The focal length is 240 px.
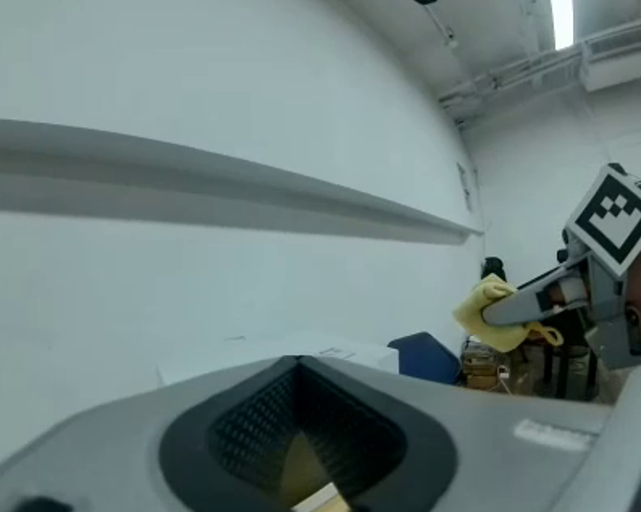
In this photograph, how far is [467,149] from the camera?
3156mm

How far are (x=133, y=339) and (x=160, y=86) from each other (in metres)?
0.662

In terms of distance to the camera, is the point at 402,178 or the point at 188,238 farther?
the point at 402,178

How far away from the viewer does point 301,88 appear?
0.824 meters

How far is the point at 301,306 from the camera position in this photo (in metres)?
0.898

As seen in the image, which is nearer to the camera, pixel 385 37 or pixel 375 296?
pixel 375 296

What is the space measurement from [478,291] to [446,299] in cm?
196.4

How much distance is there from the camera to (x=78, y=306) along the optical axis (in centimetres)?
41.6

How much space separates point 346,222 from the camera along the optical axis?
3.752 feet

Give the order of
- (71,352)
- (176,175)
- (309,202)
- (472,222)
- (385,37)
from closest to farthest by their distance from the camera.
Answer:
(71,352) < (176,175) < (309,202) < (385,37) < (472,222)

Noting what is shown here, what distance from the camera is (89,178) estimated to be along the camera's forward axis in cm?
45.0

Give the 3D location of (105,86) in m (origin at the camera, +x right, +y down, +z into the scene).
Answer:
(-0.487, -0.395, 0.359)

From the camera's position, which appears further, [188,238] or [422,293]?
[422,293]

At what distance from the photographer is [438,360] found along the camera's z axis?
1.165m

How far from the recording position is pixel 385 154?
1.204 m

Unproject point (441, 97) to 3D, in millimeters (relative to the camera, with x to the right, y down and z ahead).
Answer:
(1548, -1918, 2564)

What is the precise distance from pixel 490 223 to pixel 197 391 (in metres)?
3.782

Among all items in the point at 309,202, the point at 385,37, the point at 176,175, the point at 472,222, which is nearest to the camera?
the point at 176,175

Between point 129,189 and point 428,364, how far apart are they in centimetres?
141.5

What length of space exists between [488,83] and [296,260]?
10.617 ft

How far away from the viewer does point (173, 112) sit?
48.0 cm

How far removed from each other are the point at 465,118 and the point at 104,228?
4127 millimetres

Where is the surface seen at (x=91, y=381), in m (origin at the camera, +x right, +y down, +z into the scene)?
(-0.544, 0.322, 0.407)
